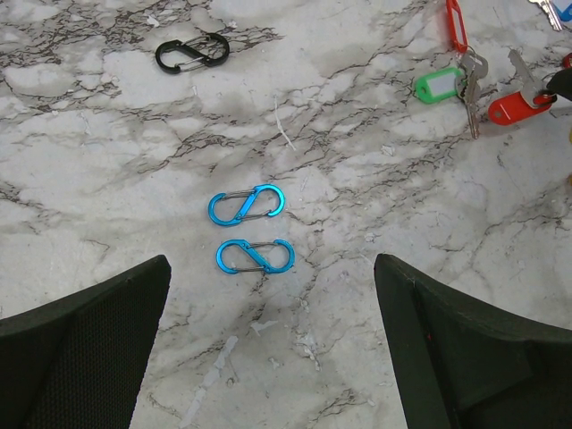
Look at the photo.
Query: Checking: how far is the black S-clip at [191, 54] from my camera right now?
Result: About 241 mm.
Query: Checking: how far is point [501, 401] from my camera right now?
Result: About 65 mm.
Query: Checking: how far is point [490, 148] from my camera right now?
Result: About 284 mm.
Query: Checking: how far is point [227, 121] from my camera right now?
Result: About 245 mm.
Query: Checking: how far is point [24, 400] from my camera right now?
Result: About 66 mm.
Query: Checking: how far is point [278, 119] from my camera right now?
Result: About 252 mm.
